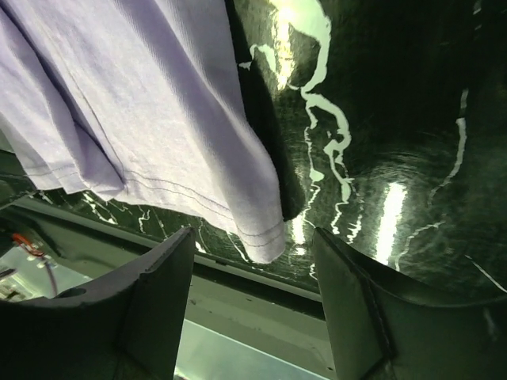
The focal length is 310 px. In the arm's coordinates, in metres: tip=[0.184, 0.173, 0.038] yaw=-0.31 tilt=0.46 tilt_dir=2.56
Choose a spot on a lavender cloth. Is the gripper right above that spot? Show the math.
Lavender cloth: at (125, 112)
Spot straight below the gripper: (258, 225)
Gap right in the picture ≈ -0.084 m
Gap up in the picture ≈ 0.036 m
Picture right, in the arm's axes = (cos(yaw), sin(yaw)) = (cos(-0.31), sin(-0.31)) = (0.952, -0.305)
Picture up, in the arm's axes = (-sin(yaw), cos(yaw)) = (0.305, 0.952)
Move = gap right × picture right + gap up × picture up = -0.084 × (0.952, -0.305) + 0.036 × (0.305, 0.952) = (-0.069, 0.060) m
Target = tip + move = (0.184, 0.173) + (-0.069, 0.060) = (0.115, 0.233) m
Length of the move = √((-0.069)² + 0.060²) = 0.091 m
Lined up (within 0.02 m)? 0.091 ≥ 0.02, so no
